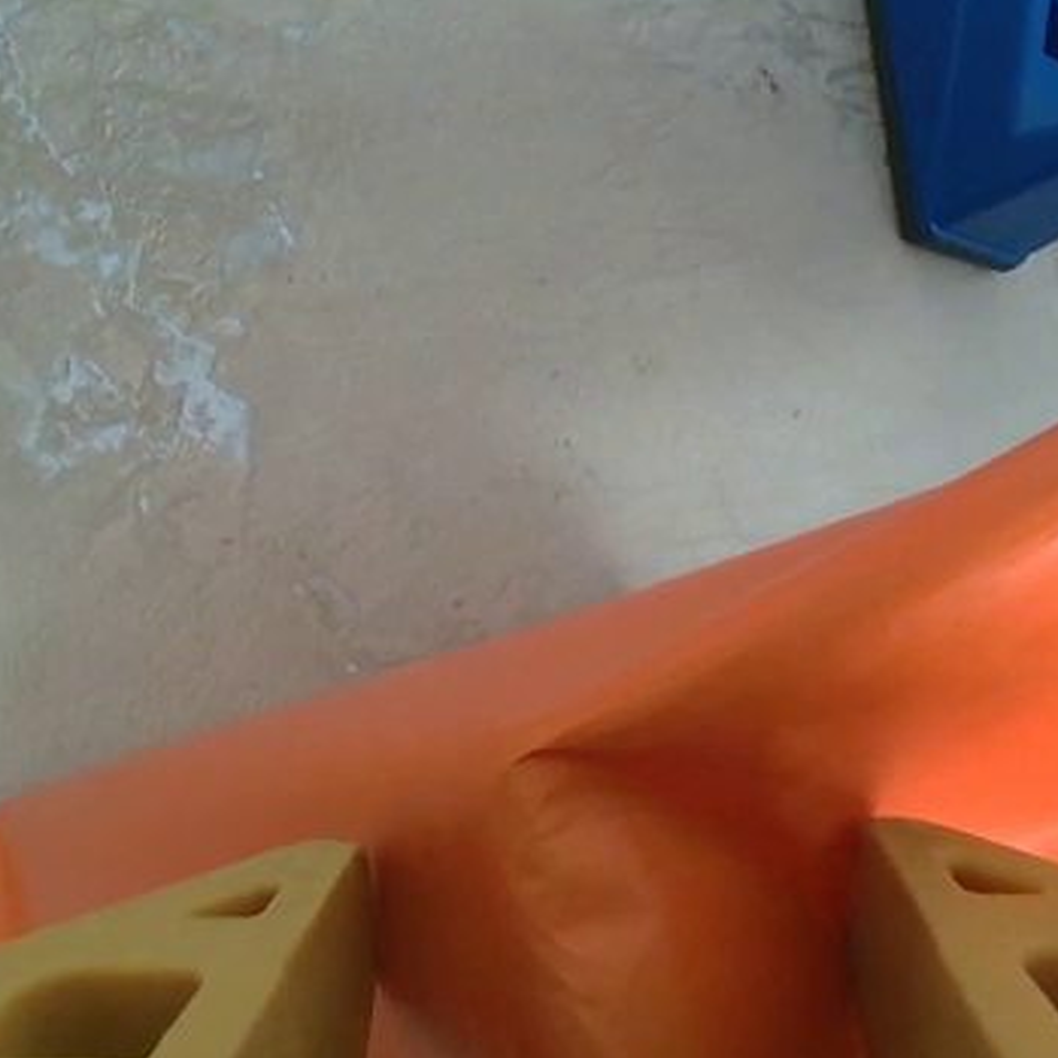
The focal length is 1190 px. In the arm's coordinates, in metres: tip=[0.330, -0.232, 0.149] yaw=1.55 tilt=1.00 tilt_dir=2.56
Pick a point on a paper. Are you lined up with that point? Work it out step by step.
Paper: pixel (998, 610)
Spot straight below the gripper: (601, 881)
Error right in the picture ≈ 0.007 m
Error up in the picture ≈ 0.017 m
Picture right, in the arm's axes = (cos(yaw), sin(yaw)) = (cos(1.55), sin(1.55)) = (0.021, 1.000)
Picture up, in the arm's axes = (-sin(yaw), cos(yaw)) = (-1.000, 0.021)
Move = error right × picture right + error up × picture up = 0.007 × (0.021, 1.000) + 0.017 × (-1.000, 0.021) = (-0.017, 0.007) m
New position = tip + move = (0.330, -0.232) + (-0.017, 0.007) = (0.313, -0.225) m
Length of the move = √((-0.017)² + 0.007²) = 0.018 m
Lined up (within 0.02 m)? 0.018 < 0.02, so yes
